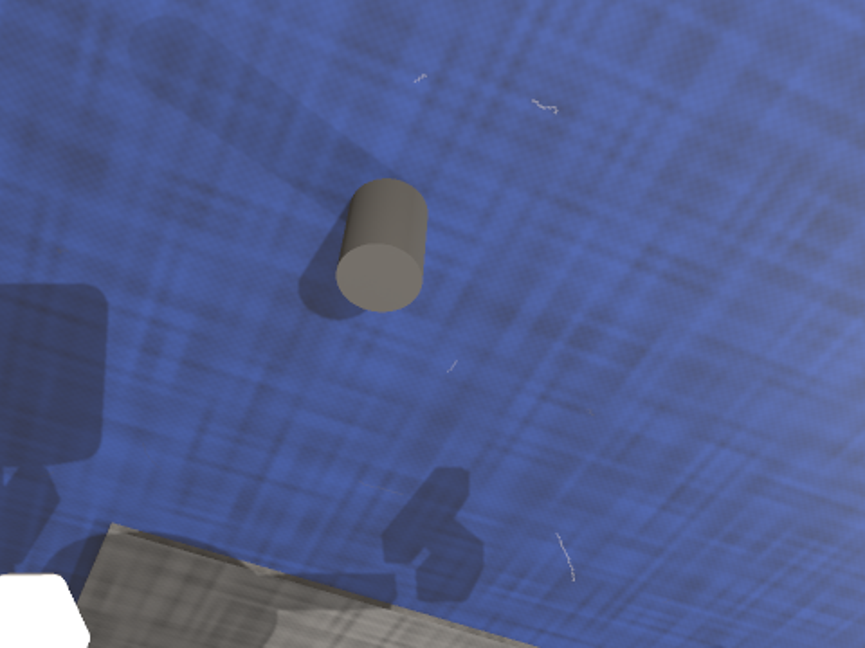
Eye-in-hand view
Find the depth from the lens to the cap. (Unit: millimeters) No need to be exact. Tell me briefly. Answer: Approximately 196 mm.
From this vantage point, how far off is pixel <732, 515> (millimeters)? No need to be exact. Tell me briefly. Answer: Estimated at 293 mm.
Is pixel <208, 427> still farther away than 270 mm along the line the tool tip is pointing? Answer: Nope.
